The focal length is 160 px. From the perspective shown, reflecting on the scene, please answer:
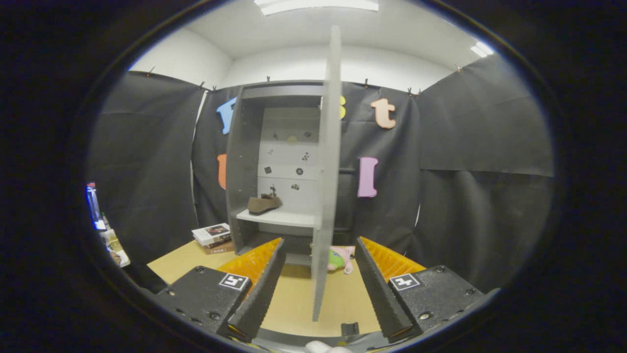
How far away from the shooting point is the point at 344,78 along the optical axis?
0.929 m

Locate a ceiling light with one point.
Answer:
(316,2)

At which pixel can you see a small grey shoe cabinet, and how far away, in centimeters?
(254, 162), 73.8 centimeters

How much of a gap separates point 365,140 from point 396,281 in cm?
95.1

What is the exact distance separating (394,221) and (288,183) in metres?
0.719

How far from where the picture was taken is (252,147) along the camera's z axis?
69.3 cm

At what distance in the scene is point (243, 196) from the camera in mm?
645

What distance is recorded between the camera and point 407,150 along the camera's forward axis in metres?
0.896

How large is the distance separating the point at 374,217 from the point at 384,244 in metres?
0.250

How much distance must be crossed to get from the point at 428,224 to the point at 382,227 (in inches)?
13.08

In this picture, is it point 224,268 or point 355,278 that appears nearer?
point 224,268

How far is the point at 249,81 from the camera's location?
3.231ft

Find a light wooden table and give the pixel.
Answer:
[294, 299]

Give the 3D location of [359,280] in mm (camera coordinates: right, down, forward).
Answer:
(178, 507, 523)

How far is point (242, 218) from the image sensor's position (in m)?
0.568

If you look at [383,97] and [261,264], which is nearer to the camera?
[261,264]

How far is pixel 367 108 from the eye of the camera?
91.3 centimetres

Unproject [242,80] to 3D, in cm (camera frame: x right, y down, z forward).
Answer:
(-65.9, -98.3, 98.9)

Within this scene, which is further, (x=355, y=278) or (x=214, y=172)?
(x=214, y=172)

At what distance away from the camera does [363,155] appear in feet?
3.056
